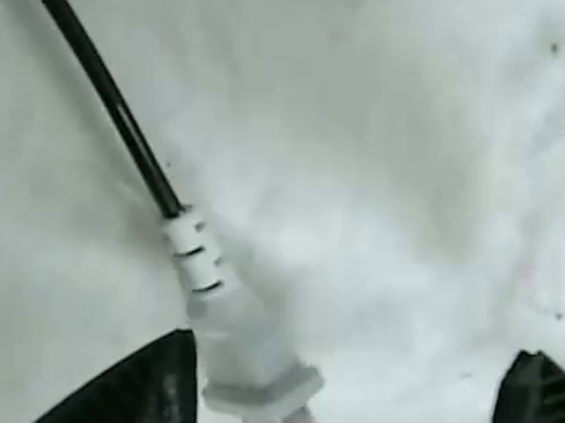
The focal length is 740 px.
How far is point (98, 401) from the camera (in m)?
0.11
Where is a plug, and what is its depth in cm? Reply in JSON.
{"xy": [261, 384], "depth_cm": 13.6}
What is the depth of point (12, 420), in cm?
15.1
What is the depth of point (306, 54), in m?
0.12
